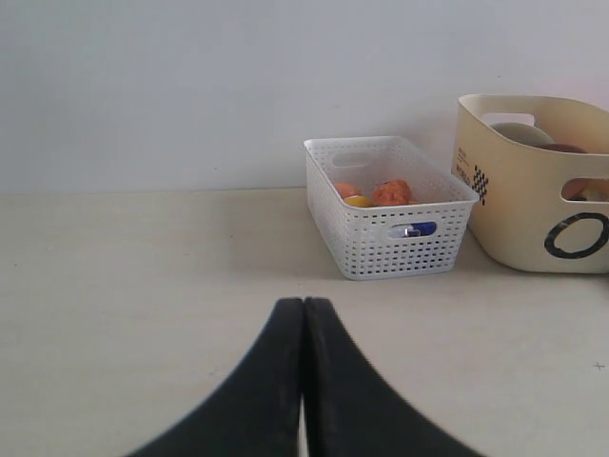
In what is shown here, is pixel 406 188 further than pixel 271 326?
Yes

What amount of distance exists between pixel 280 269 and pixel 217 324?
0.103m

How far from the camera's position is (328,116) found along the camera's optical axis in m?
0.661

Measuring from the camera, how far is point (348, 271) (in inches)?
19.18

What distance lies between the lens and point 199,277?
48.9 centimetres

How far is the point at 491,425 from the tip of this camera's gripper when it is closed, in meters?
0.288

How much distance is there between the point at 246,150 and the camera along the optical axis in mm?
667

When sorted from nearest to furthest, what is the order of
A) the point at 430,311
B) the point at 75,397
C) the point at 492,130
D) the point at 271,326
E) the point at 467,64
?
the point at 271,326, the point at 75,397, the point at 430,311, the point at 492,130, the point at 467,64

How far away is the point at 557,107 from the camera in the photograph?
654mm

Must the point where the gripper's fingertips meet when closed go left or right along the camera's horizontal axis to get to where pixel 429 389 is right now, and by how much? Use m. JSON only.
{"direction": "right", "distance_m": 0.097}

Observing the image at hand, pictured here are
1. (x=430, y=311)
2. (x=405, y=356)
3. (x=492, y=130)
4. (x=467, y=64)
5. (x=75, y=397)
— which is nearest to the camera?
(x=75, y=397)

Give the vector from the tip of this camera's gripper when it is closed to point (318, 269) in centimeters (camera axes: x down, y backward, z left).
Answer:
(3.6, -38.7, -1.5)

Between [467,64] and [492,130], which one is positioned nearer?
[492,130]

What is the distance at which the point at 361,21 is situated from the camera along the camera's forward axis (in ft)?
1.995

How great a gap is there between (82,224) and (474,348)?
0.466 meters

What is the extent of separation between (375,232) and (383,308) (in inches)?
2.91

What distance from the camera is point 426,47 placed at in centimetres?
63.7

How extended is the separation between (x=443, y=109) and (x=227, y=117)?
12.22 inches

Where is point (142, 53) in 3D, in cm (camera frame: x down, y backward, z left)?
(-19.2, -59.0, 20.0)

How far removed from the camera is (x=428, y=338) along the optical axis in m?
0.418

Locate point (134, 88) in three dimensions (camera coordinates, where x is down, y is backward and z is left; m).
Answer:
(-0.154, -0.608, 0.217)

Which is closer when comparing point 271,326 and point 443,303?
point 271,326

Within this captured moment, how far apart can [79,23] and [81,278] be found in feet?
1.005

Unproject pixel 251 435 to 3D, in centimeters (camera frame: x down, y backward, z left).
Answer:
(3.0, -6.2, 0.7)

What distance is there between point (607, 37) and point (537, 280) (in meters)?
0.402

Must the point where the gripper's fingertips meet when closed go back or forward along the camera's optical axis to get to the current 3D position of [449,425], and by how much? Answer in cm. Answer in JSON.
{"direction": "forward", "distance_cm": 22.0}

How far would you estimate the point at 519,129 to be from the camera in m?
0.650
